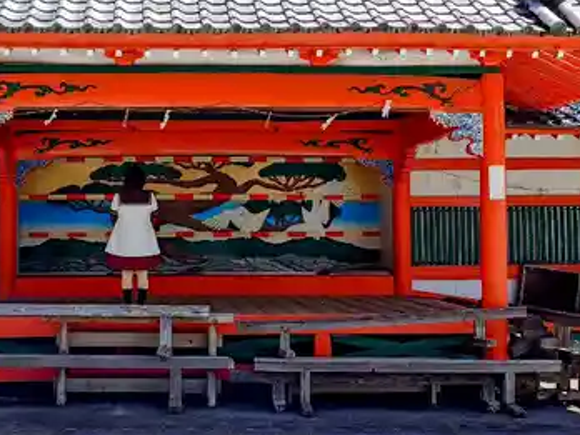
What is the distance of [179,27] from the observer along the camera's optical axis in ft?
25.7

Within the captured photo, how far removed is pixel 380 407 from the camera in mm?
9368

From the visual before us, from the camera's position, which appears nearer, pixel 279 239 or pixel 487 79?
pixel 487 79

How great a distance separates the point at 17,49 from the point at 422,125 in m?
5.08

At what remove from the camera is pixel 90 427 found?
816 cm

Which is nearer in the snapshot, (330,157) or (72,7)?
(72,7)

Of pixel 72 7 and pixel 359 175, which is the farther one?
pixel 359 175

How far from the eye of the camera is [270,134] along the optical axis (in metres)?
12.3

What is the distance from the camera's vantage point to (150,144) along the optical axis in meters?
12.2

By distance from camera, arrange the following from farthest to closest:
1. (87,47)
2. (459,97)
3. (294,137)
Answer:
(294,137)
(459,97)
(87,47)

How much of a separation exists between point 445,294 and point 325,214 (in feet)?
6.03

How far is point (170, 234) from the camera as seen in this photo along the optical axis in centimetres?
1262

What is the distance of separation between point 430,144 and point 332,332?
164 inches

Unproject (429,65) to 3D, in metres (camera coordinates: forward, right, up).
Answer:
(9.36, 1.32, 1.44)

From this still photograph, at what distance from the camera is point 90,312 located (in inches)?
345

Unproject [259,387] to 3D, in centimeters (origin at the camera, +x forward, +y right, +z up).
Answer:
(1008, -32, -170)

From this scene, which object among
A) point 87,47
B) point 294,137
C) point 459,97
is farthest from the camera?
point 294,137

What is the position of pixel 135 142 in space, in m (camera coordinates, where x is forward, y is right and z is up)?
(12.13, -1.92, 0.93)

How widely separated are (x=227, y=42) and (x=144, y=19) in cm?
71

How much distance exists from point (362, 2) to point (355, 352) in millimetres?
3376

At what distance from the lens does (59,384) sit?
9.08 m

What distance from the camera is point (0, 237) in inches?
480

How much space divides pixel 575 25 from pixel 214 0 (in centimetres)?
308
